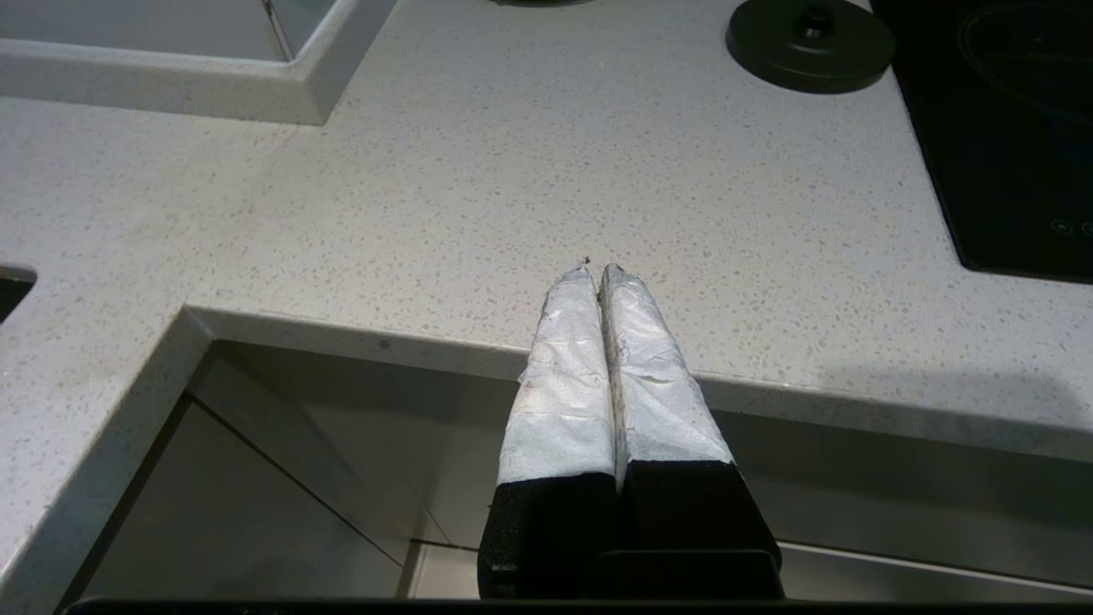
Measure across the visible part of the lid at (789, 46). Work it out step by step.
Real size ≈ 14.2 cm
Endpoints: (727, 46), (894, 46)
Size in pixels = 894 − 727 = 167 px
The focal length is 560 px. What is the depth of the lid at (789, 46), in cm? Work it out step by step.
Distance = focal length × real size / size in pixels = 560 × 14.2 / 167 = 47.6 cm
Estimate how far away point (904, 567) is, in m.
0.65
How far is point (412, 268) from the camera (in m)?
0.36
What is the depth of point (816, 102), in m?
0.46
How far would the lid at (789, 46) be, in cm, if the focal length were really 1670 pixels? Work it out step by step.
Distance = focal length × real size / size in pixels = 1670 × 14.2 / 167 = 142.0 cm
